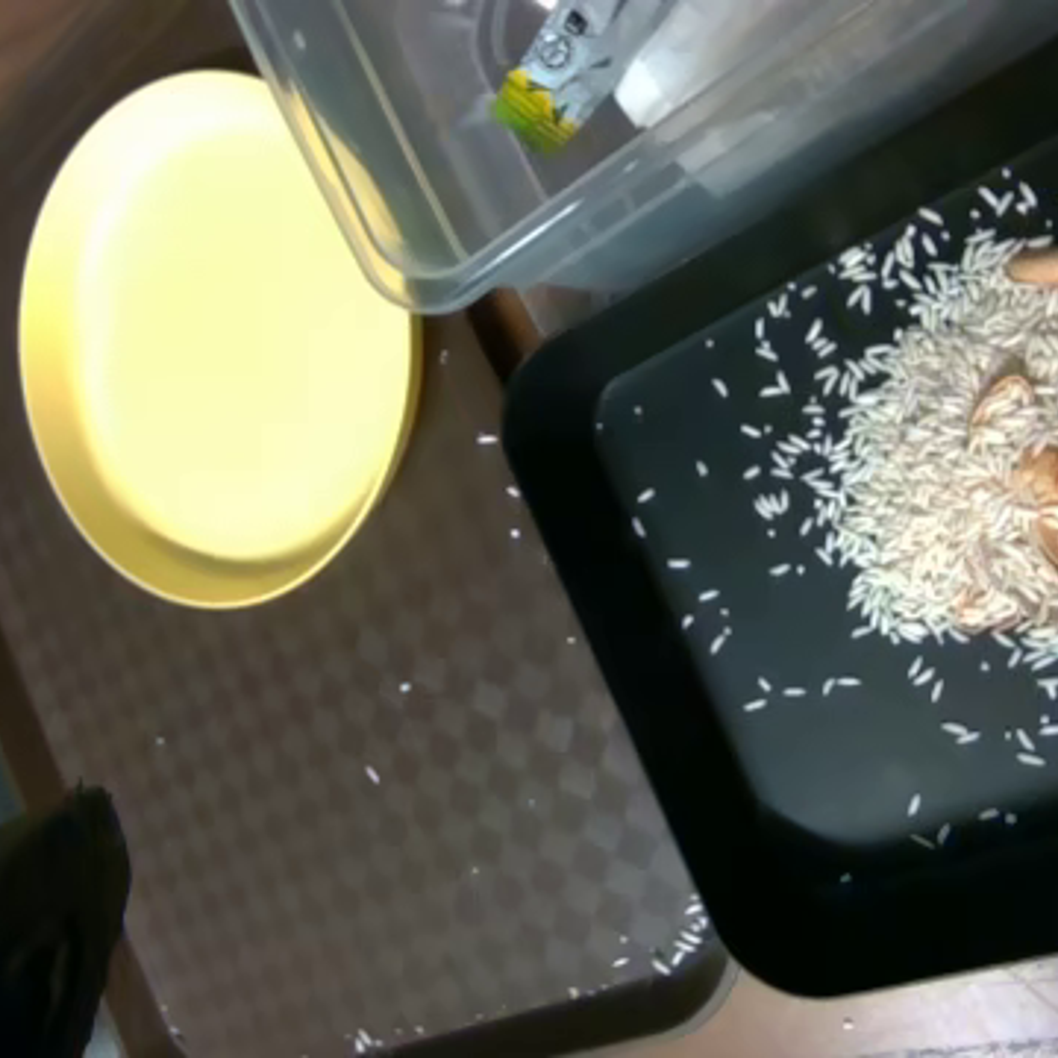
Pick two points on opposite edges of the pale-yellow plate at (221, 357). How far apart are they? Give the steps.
True span ≈ 17.9 cm
Edge pixels: (73, 152), (330, 560)
Span in pixels = √((330 − 73)² + (560 − 152)²) = 482 px
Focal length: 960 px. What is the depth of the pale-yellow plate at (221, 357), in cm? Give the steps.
Depth = focal length × true span / span in pixels = 960 × 17.9 / 482 = 35.7 cm
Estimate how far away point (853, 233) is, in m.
0.251
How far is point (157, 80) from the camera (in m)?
0.352
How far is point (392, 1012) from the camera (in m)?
0.353
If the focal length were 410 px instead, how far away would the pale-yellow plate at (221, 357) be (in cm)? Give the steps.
Depth = focal length × true span / span in pixels = 410 × 17.9 / 482 = 15.2 cm
